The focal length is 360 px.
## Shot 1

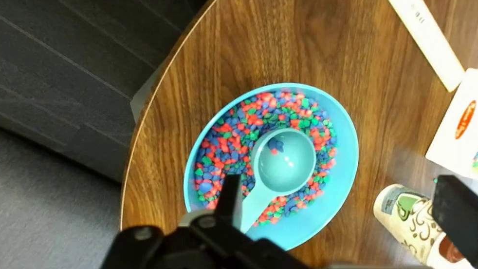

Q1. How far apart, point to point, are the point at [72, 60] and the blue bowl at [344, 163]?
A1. 1.135 metres

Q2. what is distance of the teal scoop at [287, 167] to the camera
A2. 0.342 metres

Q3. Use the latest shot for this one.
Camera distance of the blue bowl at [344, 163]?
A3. 0.364 metres

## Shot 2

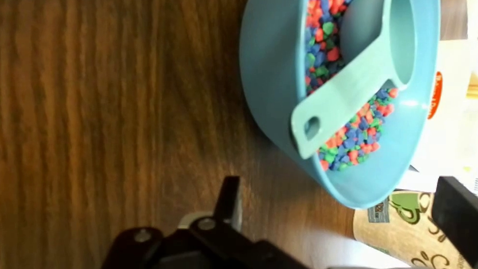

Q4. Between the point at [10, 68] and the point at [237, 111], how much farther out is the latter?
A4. 0.080 metres

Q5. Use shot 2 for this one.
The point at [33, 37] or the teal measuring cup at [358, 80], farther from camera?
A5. the teal measuring cup at [358, 80]

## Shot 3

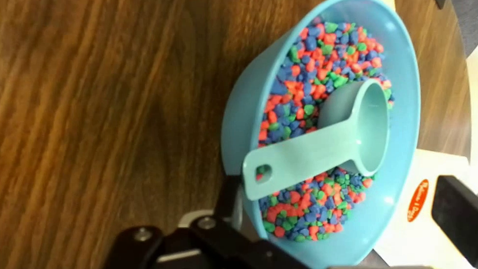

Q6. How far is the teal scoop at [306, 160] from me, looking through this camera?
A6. 0.182 metres

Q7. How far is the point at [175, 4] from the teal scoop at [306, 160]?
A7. 0.108 metres

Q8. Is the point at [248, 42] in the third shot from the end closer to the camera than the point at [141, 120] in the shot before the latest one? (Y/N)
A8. N

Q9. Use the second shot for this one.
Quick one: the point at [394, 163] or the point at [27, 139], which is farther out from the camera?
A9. the point at [394, 163]

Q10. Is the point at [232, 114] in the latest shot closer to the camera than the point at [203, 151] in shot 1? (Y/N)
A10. Y

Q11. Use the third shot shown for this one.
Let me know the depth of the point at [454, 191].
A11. 0.134 metres

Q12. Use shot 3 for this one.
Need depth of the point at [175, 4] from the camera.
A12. 0.197 metres

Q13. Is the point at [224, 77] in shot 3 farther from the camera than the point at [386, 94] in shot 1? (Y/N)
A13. N

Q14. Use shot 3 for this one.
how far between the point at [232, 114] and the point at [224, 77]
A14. 0.035 metres

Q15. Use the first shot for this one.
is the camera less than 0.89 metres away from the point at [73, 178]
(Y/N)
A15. N

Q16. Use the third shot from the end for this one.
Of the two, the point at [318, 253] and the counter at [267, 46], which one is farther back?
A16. the point at [318, 253]

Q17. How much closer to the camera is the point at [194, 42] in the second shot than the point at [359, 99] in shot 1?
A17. 0.231 metres

